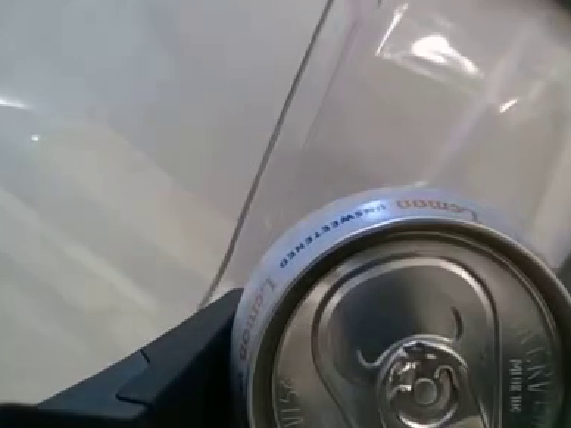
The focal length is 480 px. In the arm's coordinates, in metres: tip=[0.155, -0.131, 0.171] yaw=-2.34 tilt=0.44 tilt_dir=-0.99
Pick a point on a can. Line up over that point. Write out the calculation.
Can: at (411, 359)
Where the gripper would land: (397, 309)
Error right in the picture ≈ -0.002 m
Error up in the picture ≈ -0.006 m
Picture right, in the arm's axes = (cos(yaw), sin(yaw)) = (cos(-2.34), sin(-2.34)) = (-0.696, -0.718)
Picture up, in the arm's axes = (-sin(yaw), cos(yaw)) = (0.718, -0.696)
Move = error right * picture right + error up * picture up = -0.002 * (-0.696, -0.718) + (-0.006) * (0.718, -0.696) = (-0.003, 0.006) m
Goal = tip + move = (0.155, -0.131) + (-0.003, 0.006) = (0.152, -0.125) m
Length of the move = sqrt((-0.003)^2 + 0.006^2) = 0.007 m
Lined up before the move (within 0.02 m)? 0.007 < 0.02, so yes
